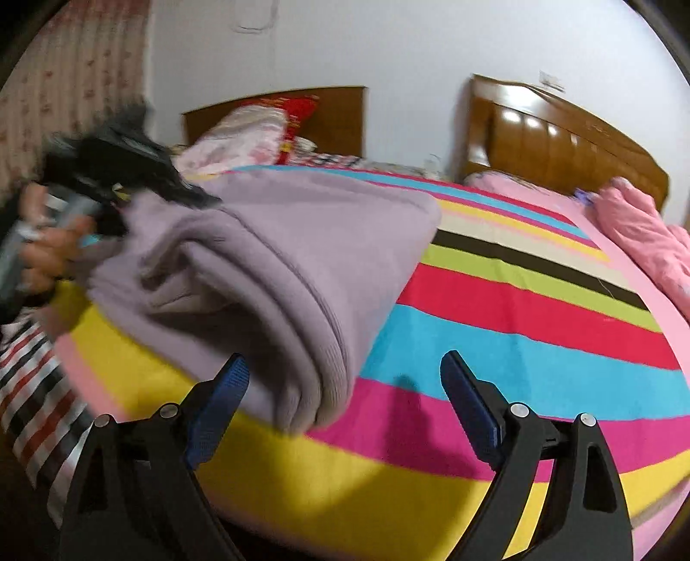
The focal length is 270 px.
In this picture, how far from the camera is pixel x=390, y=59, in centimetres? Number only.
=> 113.8
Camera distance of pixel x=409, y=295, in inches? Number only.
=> 8.0
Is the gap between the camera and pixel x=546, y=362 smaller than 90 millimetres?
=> No.
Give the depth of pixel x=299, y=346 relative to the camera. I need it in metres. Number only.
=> 0.099
